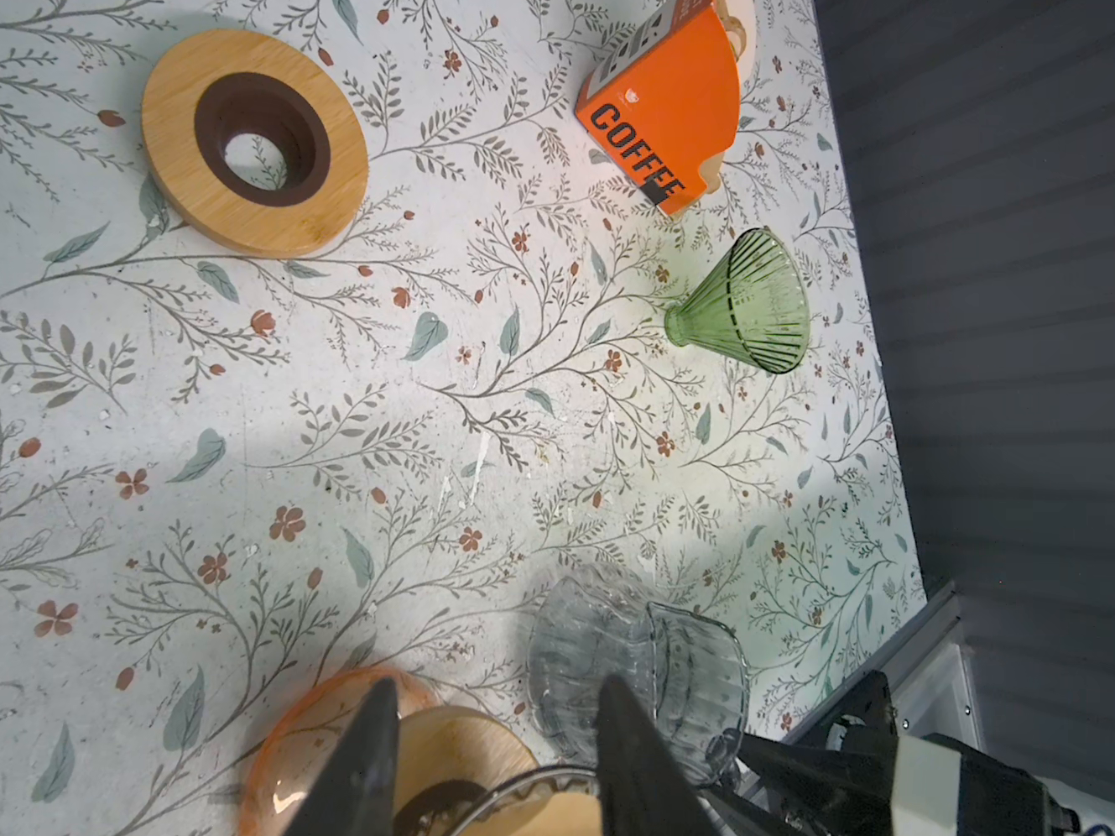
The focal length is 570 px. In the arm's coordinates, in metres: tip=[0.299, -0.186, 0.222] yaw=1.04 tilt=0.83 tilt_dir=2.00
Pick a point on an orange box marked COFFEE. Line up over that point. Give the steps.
Orange box marked COFFEE: at (660, 98)
Where the gripper would land: (256, 576)
Error right in the image ≈ 0.220 m
Error up in the image ≈ 0.279 m
Image right, in the arm's axes = (cos(yaw), sin(yaw)) = (cos(1.04), sin(1.04)) = (0.506, 0.862)
Image up, in the arm's axes = (-sin(yaw), cos(yaw)) = (-0.862, 0.506)
Move = error right × image right + error up × image up = 0.220 × (0.506, 0.862) + 0.279 × (-0.862, 0.506) = (-0.129, 0.331) m
Target = tip + move = (0.299, -0.186) + (-0.129, 0.331) = (0.170, 0.145) m
Length of the move = √((-0.129)² + 0.331²) = 0.355 m
Lined up before the move (within 0.02 m)? 0.355 ≥ 0.02, so no
